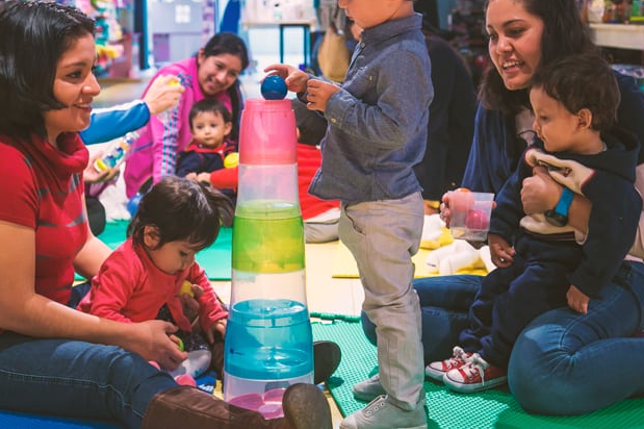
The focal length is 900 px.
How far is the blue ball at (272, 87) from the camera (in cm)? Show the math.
Endpoints: (260, 87), (287, 87)
Physical span ≈ 6.0 cm
Span in the image = 287 - 260 = 27 px
Distance = focal length × physical span / span in the image = 900 × 6.0 / 27 = 200.0 cm
